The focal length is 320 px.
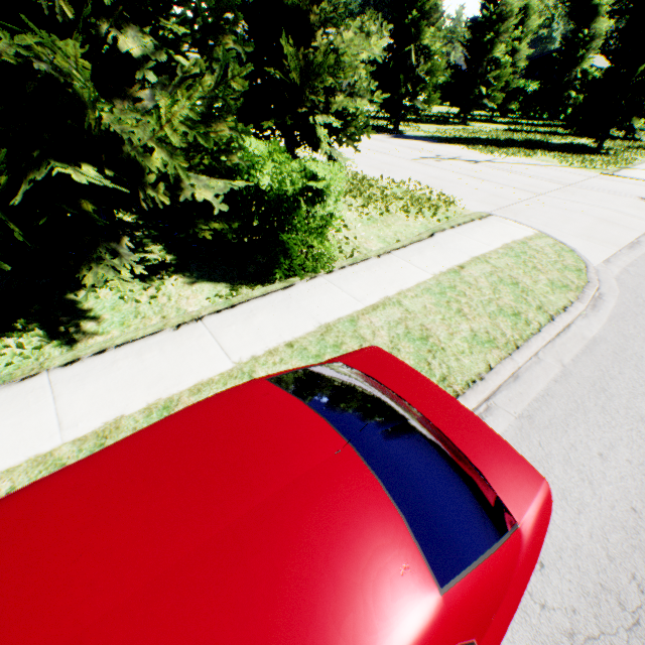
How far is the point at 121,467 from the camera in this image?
138 cm

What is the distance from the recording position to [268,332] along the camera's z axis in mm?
4492

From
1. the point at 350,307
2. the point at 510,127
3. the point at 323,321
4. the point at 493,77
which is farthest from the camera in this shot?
the point at 510,127

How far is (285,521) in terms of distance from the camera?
125cm

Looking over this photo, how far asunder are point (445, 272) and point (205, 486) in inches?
228

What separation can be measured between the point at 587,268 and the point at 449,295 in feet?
11.4

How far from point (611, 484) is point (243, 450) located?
3.70 meters

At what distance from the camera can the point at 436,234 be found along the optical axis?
24.9 feet

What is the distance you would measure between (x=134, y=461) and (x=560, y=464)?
12.6 ft

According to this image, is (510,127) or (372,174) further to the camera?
(510,127)

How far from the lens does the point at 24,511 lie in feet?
4.06

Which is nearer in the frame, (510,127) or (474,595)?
(474,595)

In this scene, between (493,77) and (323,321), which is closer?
(323,321)

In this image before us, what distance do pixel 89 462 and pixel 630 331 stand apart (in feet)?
23.0

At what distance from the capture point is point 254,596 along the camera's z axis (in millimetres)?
1064

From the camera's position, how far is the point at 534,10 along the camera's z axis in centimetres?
2558

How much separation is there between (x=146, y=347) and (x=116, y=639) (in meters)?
3.62

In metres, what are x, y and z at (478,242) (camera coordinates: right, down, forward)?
(3.55, -1.83, 7.35)

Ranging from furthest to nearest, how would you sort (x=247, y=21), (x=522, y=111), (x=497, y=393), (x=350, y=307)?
1. (x=522, y=111)
2. (x=247, y=21)
3. (x=350, y=307)
4. (x=497, y=393)

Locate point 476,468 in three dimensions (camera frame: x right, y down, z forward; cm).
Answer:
(92, 87, 193)

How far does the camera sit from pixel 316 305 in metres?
5.05

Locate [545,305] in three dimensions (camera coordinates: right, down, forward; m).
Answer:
(3.73, -0.28, 5.39)

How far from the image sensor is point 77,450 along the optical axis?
3.00 meters
